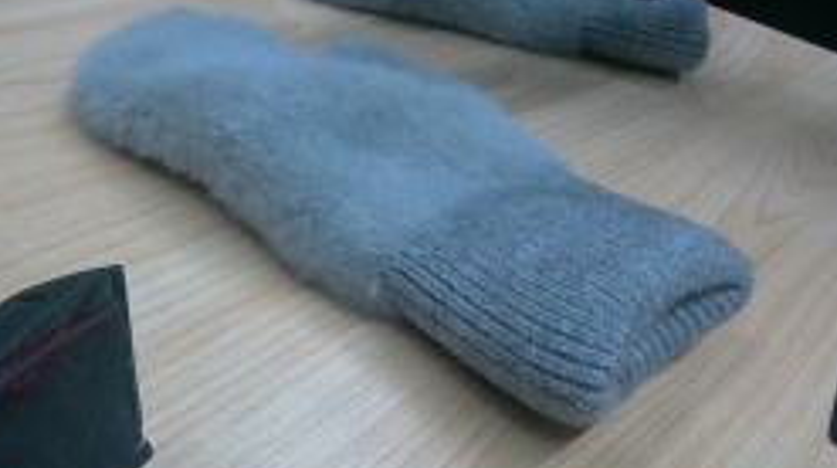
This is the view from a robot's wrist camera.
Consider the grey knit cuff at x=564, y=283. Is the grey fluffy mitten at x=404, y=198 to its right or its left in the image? left
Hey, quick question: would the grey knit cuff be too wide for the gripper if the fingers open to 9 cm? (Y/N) N.
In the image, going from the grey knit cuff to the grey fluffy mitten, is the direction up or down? up
